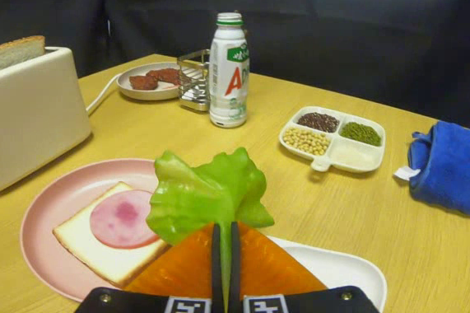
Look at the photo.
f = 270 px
**Can you estimate how far the pink plate at [56, 203] is from the leafy greens at [206, 193] in cm?**
About 20.7 cm.

**Is the white tray or the bread slice at [8, 54] the nearer one?**
The white tray is nearer the lens.

**Of the leafy greens and the divided dish, which sits deeper in the scene?**
I think the divided dish.

**What width must the gripper clear to close on the bottle in cm?**
6.2 cm wide.

**Depth reading at the bottle in cm?**
Its depth is about 39.9 cm.

**Please report the distance between the lens and the metal rack. I need it in cm.**
Maybe 49.1 cm.

